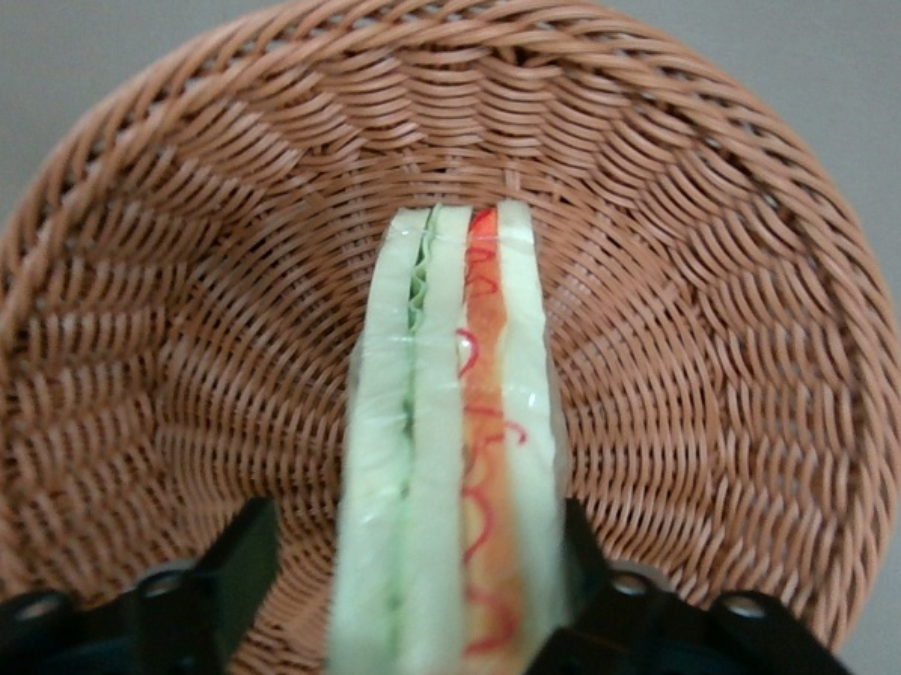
Question: Suppose the sandwich at <449, 458> slid a tiny bit right within the picture. Would its on-screen distance from the basket weave at <699, 336> grow?
Answer: no

Question: Because of the basket weave at <699, 336>, which side of the frame is the safe lane, right or left?
Answer: left

